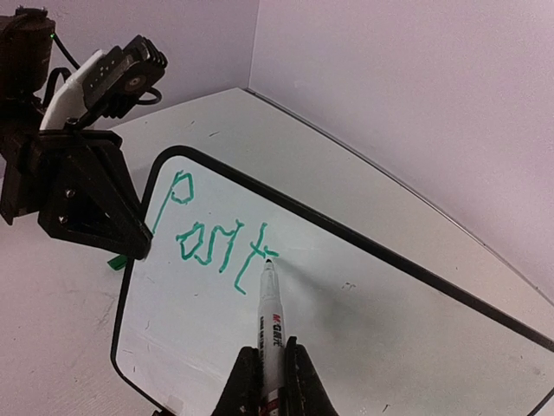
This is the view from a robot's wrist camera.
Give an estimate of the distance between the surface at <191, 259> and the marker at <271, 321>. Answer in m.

0.078 metres.

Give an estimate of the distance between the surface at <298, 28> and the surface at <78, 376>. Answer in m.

0.726 metres.

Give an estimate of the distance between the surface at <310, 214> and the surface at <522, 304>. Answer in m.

0.493 metres.

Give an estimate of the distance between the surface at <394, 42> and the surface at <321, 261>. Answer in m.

0.502 metres.

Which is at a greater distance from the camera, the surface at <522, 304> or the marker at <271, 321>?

The surface at <522, 304>.

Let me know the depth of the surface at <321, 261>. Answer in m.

0.134 metres.

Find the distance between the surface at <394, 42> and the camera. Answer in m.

0.456 metres.

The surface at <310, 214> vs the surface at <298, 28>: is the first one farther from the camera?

No.

